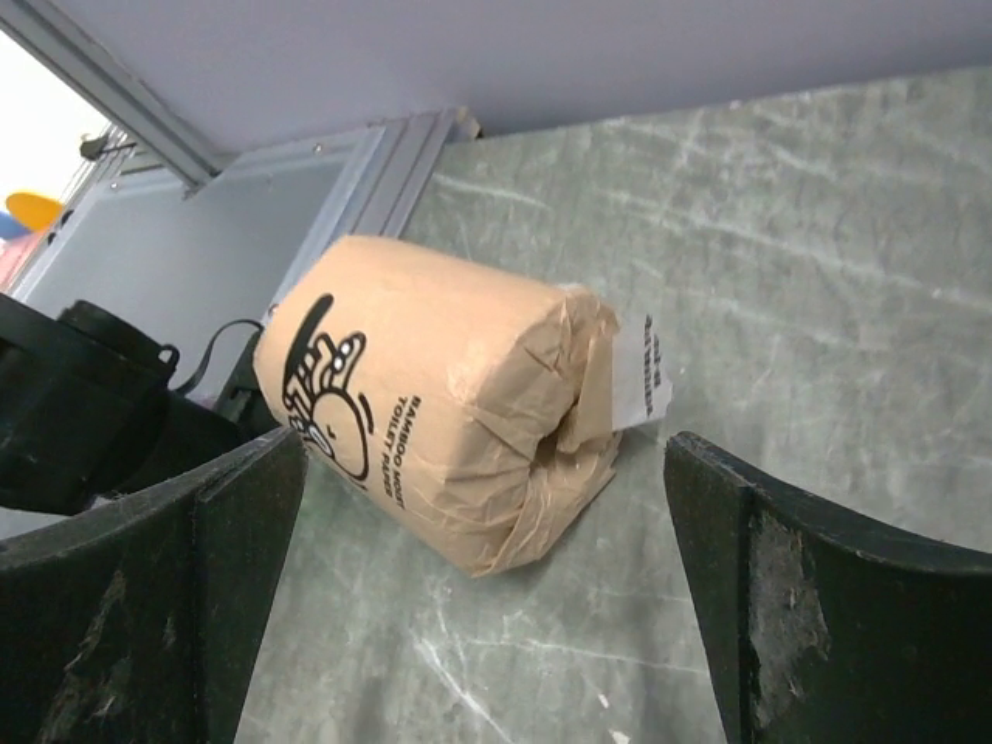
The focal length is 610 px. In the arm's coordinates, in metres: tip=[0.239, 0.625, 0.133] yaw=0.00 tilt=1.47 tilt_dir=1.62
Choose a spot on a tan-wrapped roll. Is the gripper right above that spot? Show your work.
Tan-wrapped roll: pixel (445, 378)
Where the gripper would land: (626, 559)
Error right in the image: about -0.023 m
Error up in the image: about 0.029 m
Image right, in the arm's axes = (cos(yaw), sin(yaw)) = (cos(0.00), sin(0.00)) = (1.000, 0.000)
Image up, in the arm's axes = (-sin(yaw), cos(yaw)) = (0.000, 1.000)
Move = error right * image right + error up * image up = -0.023 * (1.000, 0.000) + 0.029 * (0.000, 1.000) = (-0.023, 0.029) m
New position = tip + move = (0.239, 0.625) + (-0.023, 0.029) = (0.216, 0.654) m
Length of the move = sqrt((-0.023)^2 + 0.029^2) = 0.037 m
Lined up (within 0.02 m)? 0.037 >= 0.02, so no
